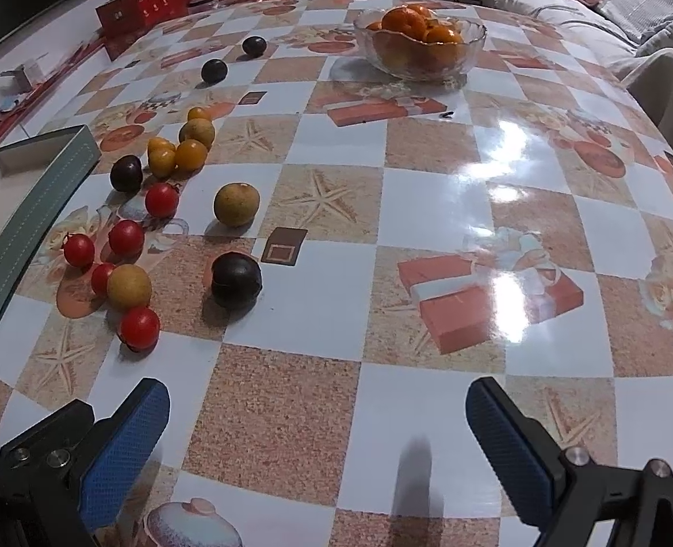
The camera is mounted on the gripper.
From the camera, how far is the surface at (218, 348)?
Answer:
0.158 m
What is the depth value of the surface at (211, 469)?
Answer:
0.125 m
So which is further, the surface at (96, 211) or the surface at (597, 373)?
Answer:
The surface at (96, 211)
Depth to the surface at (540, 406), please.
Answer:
0.131 m
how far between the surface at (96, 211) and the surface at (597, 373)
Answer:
0.337 m
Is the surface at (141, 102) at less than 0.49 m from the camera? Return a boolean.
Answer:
True
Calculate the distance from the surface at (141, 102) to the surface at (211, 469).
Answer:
0.369 m
